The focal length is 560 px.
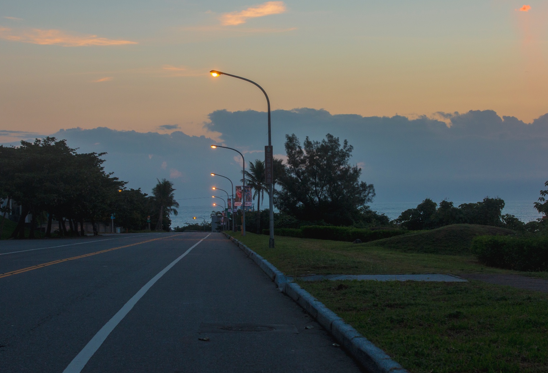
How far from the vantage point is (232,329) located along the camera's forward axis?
747cm

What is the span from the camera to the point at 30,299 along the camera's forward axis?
9.81 m

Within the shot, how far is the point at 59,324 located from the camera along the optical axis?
24.9 feet

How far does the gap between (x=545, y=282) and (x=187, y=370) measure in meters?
8.83

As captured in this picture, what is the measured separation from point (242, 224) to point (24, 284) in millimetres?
38919

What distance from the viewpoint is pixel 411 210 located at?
5729 centimetres

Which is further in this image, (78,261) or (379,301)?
(78,261)

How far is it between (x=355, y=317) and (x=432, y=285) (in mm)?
3840

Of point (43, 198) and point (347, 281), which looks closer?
point (347, 281)

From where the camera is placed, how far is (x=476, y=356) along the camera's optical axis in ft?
17.0

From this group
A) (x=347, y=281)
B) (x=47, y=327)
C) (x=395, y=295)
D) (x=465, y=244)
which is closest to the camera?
(x=47, y=327)

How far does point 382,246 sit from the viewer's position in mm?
30713

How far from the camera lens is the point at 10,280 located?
1259 cm

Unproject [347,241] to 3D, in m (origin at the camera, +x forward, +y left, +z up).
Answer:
(46.08, -6.06, -4.59)

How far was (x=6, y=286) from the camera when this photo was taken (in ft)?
37.8

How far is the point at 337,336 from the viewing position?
683cm

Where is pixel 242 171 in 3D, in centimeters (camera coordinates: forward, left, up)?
(4962, 276, 132)

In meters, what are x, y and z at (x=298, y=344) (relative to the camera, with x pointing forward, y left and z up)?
(6.63, -0.29, -1.87)

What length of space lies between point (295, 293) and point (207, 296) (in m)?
1.71

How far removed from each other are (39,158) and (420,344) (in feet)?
163

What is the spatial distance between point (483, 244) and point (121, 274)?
41.3 feet

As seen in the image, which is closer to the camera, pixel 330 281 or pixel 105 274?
pixel 330 281

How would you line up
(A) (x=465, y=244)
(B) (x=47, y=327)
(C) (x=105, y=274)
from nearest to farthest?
(B) (x=47, y=327) < (C) (x=105, y=274) < (A) (x=465, y=244)
